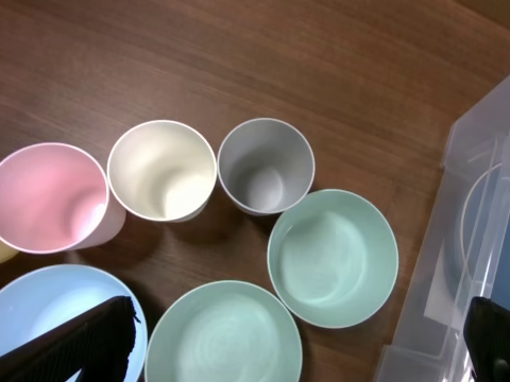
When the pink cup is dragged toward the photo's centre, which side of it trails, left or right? left
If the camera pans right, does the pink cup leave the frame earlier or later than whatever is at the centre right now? earlier
